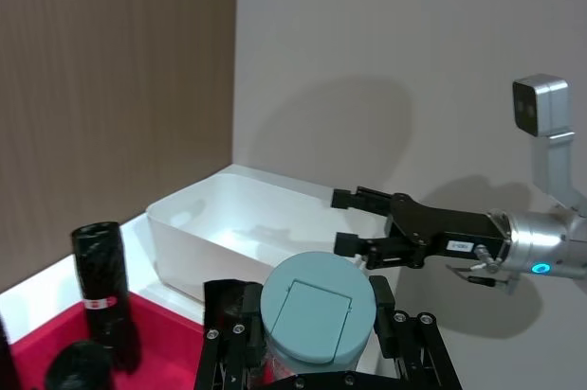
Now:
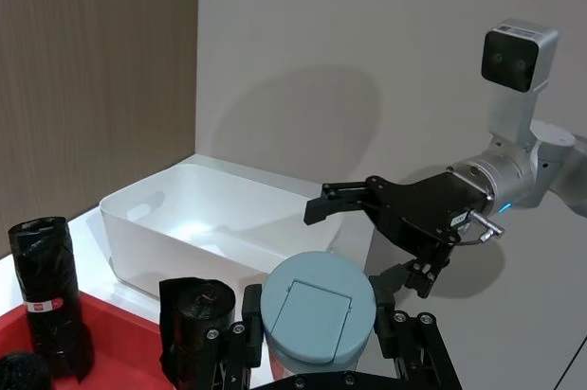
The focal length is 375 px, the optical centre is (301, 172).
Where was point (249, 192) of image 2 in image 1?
[285, 200]
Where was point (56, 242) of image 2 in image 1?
[111, 245]
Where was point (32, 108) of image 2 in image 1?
[88, 122]
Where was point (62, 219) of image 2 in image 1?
[115, 223]
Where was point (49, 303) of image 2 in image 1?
[104, 301]
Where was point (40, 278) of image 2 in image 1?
[97, 277]
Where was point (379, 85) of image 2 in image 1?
[414, 94]
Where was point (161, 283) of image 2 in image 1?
[206, 284]
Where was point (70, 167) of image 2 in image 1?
[120, 176]
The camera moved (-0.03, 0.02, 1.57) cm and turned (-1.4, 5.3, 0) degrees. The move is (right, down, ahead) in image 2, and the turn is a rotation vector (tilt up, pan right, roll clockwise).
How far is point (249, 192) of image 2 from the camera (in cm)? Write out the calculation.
Same point in image 1: (285, 200)
Lens distortion: small
With the camera's turn undone = (285, 200) rotated by (1.4, -5.3, 0) degrees = (250, 191)
Parallax in x = 250 − 249 = 1 px, too small to triangulate
Depth ≈ 60.6 cm
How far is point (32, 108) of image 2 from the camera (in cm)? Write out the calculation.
Same point in image 1: (88, 122)
Lens distortion: small
With the camera's turn undone = (88, 122) rotated by (1.4, -5.3, 0) degrees = (39, 109)
Parallax in x = 39 − 32 = 7 px, too small to triangulate
Depth ≈ 52.3 cm
